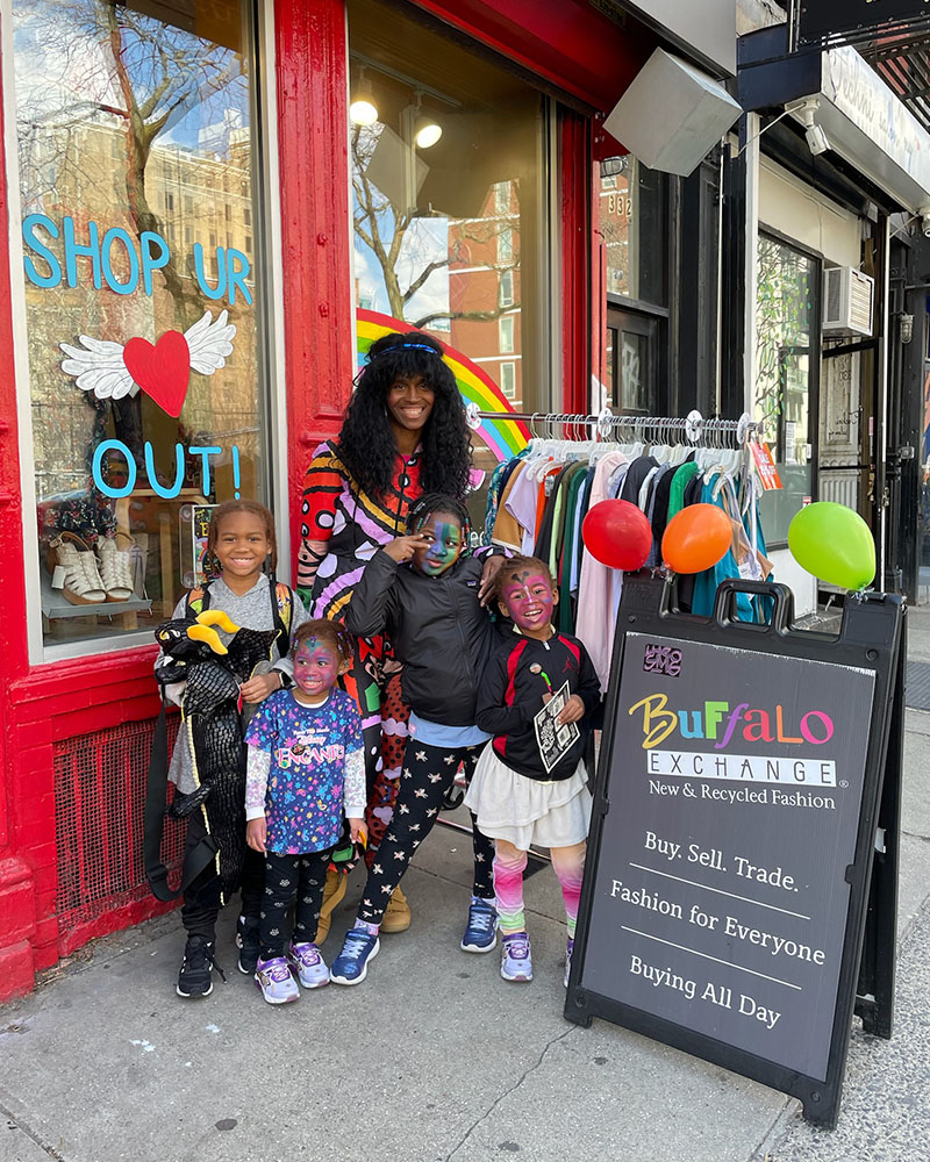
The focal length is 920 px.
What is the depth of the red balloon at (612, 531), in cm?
269.5
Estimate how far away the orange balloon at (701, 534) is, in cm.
260.5
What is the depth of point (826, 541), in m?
2.41
